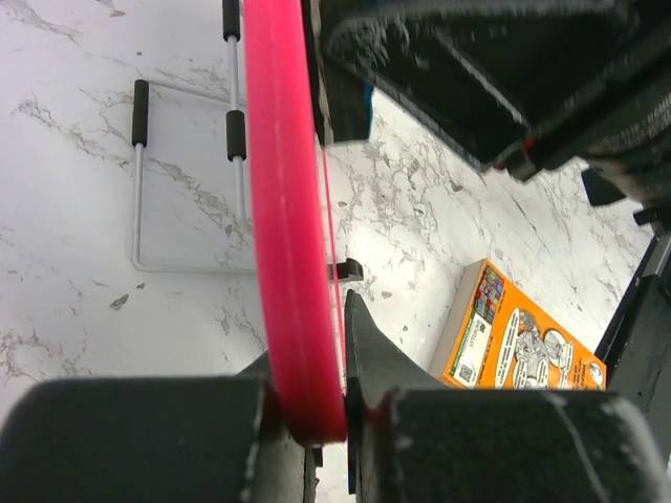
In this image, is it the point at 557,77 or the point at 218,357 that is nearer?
the point at 557,77

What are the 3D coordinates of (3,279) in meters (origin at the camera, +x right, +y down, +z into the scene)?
(-0.198, 0.015, 0.238)

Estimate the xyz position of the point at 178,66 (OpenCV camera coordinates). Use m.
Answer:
(-0.135, -0.155, 0.338)

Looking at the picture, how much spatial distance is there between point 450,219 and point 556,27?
0.309 meters

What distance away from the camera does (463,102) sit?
0.152 meters

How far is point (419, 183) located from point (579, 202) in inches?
11.46

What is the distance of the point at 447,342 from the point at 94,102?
33.9 cm

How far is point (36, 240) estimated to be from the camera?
252mm

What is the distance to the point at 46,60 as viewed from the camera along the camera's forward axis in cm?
29.0

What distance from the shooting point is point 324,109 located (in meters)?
0.145

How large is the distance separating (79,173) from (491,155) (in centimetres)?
26.4

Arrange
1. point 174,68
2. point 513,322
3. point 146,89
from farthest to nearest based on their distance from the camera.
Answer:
point 513,322 > point 174,68 > point 146,89

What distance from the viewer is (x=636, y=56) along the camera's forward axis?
129 millimetres

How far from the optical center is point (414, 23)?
0.416 feet

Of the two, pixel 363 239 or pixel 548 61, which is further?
pixel 363 239

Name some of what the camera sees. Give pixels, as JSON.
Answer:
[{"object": "wire stand", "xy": [141, 117]}]

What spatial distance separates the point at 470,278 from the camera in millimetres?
403

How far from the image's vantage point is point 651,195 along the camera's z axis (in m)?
0.214
